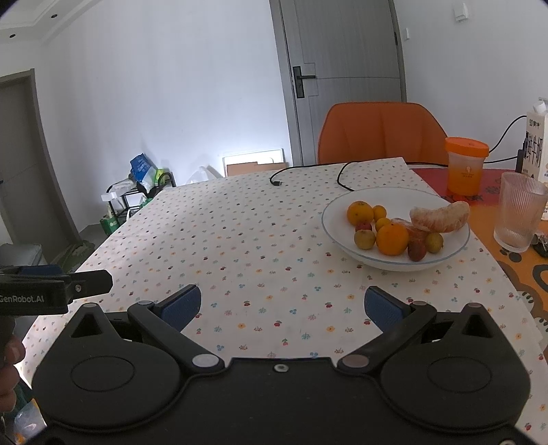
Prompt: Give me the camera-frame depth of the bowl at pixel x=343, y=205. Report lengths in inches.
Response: 15.0 inches

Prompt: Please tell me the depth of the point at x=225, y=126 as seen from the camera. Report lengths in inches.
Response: 69.3 inches

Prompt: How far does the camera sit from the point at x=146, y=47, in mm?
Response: 1443 millimetres

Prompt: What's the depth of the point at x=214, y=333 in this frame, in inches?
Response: 9.3 inches

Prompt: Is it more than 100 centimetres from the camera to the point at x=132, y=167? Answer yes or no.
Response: yes

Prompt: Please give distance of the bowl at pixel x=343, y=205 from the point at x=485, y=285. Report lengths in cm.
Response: 23.8 centimetres

